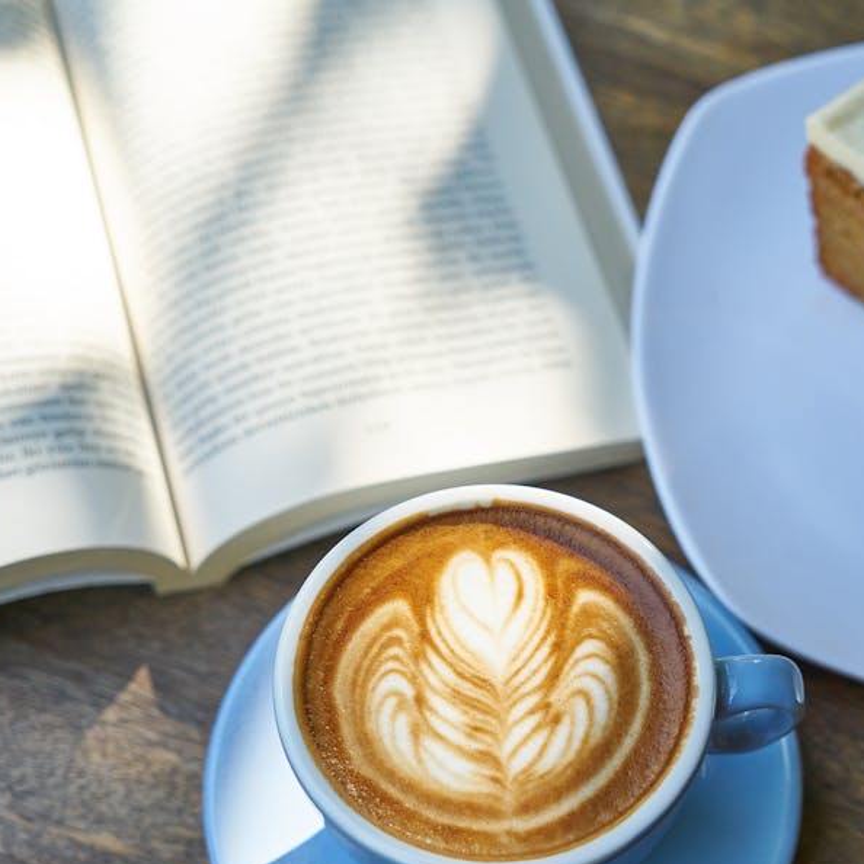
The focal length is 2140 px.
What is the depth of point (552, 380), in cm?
59.3
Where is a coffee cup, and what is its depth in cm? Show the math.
Location: (508, 697)
Edge pixels: (272, 687), (797, 717)
Size in pixels = sqrt((797 - 272)**2 + (717 - 687)**2) = 526 px
Actual size ~ 11.4 cm
Depth = focal length * actual size / size in pixels = 2140 * 11.4 / 526 = 46.4 cm
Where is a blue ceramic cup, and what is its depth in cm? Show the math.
Location: (620, 844)
Edge pixels: (291, 761), (802, 701)
Size in pixels = sqrt((802 - 291)**2 + (761 - 701)**2) = 515 px
Actual size ~ 11.0 cm
Depth = focal length * actual size / size in pixels = 2140 * 11.0 / 515 = 45.7 cm
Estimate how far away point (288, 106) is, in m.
0.640
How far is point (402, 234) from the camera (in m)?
0.618
